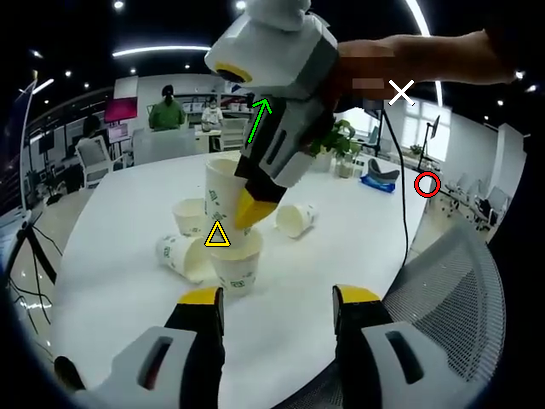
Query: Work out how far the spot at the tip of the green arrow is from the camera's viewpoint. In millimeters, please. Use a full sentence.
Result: The distance from the camera to the spot at the tip of the green arrow is 139 mm.
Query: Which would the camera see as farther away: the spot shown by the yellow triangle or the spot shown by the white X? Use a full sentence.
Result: Comparing how far the spot shown by the yellow triangle and the spot shown by the white X are from the camera, the farther is the spot shown by the yellow triangle.
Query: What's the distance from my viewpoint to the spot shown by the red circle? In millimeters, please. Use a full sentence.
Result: The spot shown by the red circle sits 1051 mm from the camera.
